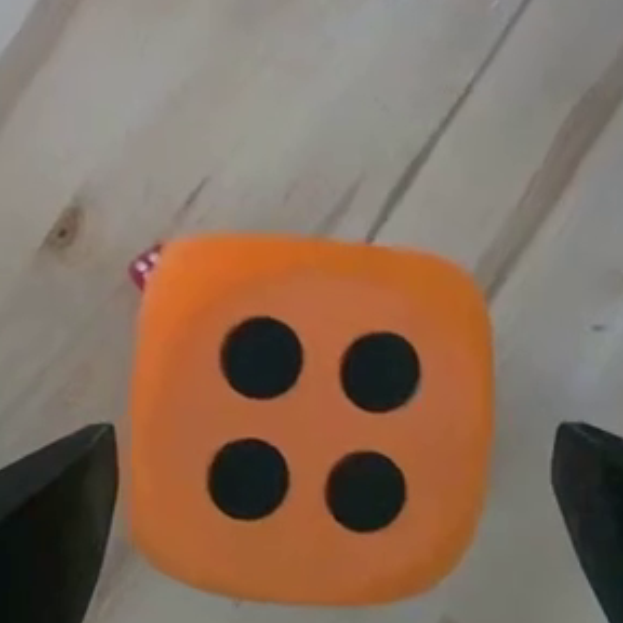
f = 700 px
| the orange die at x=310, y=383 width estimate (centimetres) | 7.6 |
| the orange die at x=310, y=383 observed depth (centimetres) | 14.6 |
